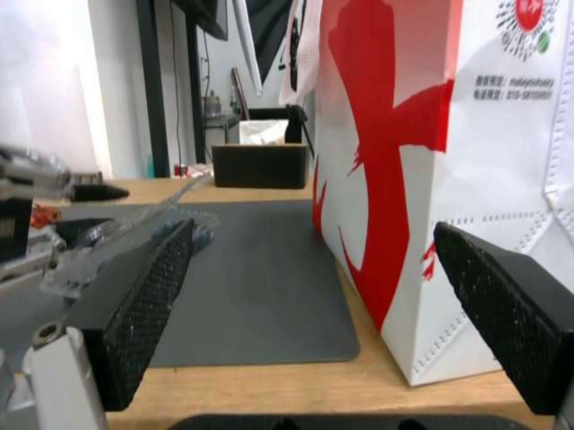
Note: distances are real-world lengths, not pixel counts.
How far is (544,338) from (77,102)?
3.009ft

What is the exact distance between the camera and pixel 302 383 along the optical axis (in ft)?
0.694

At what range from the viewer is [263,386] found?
0.690ft

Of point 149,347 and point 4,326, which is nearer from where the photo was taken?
point 149,347

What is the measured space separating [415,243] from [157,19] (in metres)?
1.046

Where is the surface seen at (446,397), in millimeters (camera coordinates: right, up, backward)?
(107, -92, -196)

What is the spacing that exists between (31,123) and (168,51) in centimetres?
47.0

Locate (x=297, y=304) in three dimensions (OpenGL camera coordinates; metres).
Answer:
(0.009, -0.067, -0.294)

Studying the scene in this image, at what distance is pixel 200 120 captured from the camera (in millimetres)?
1402

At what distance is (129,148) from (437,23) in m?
0.946

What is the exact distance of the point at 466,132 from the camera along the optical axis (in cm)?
16.5

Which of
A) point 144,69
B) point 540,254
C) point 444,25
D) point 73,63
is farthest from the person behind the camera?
point 144,69

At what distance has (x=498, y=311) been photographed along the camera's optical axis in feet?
0.274

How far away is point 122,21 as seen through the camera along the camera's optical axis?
33.67 inches

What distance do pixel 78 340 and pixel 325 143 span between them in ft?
0.936

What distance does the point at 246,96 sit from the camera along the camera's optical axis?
8.788 feet

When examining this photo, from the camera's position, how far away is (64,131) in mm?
742

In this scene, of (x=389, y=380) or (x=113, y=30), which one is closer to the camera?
(x=389, y=380)

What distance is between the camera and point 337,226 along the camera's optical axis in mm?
316

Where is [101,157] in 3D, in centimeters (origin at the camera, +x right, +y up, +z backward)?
(-51.3, 12.2, -78.5)

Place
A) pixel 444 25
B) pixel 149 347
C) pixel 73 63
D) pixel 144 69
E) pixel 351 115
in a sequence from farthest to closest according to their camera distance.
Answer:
pixel 144 69 → pixel 73 63 → pixel 351 115 → pixel 444 25 → pixel 149 347

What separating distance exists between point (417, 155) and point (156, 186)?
2.318 feet

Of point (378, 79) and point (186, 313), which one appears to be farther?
point (186, 313)
